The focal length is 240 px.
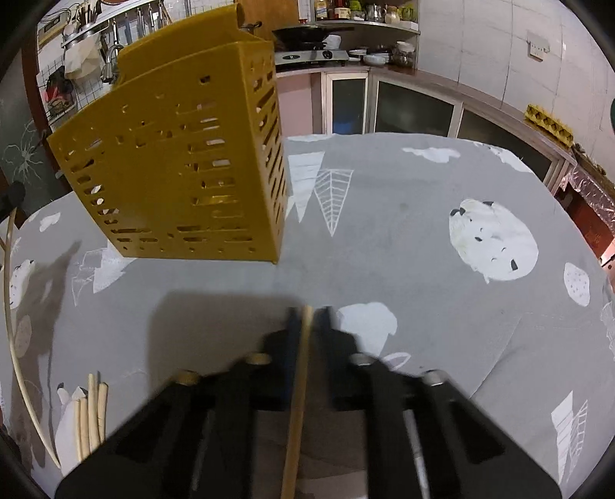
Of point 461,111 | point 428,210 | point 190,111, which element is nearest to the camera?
point 190,111

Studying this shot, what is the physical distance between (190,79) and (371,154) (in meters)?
0.203

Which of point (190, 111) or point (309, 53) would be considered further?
point (309, 53)

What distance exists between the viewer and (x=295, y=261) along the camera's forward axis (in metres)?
0.153

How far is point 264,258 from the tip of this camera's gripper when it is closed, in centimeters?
4.9

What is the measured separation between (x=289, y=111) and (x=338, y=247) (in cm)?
106.6

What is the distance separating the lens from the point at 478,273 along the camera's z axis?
0.449 ft

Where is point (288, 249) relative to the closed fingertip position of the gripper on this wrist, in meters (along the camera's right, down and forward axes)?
(-0.015, -0.038, 0.031)

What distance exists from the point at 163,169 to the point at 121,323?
0.111m

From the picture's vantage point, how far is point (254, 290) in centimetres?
14.1

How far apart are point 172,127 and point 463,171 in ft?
0.907

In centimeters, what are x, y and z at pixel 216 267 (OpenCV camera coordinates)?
(-6.2, 1.1, 15.3)

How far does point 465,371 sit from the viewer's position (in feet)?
0.321

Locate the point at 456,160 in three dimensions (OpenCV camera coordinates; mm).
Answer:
(180, -111, 231)

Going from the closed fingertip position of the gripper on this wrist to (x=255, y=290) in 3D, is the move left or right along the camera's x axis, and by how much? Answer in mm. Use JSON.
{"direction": "left", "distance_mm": 33}

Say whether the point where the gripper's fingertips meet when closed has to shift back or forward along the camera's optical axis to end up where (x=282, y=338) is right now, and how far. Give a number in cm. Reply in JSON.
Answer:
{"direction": "back", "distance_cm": 3.4}

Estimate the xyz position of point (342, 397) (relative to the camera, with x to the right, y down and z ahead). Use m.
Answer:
(0.011, 0.047, 0.065)

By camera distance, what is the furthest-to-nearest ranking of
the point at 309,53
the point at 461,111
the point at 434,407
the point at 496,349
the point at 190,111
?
the point at 309,53
the point at 461,111
the point at 496,349
the point at 190,111
the point at 434,407

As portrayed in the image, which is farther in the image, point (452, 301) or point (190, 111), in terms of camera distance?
point (452, 301)

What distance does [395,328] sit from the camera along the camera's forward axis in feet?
0.394

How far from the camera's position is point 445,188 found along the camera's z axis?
19.6cm

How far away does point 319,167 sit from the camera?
21.6cm

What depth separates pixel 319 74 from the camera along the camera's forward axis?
0.873 m

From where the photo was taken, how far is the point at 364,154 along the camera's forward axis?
0.756 ft

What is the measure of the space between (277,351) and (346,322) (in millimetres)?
50

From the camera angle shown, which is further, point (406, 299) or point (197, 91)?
point (406, 299)

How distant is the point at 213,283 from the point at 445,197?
20.5 centimetres
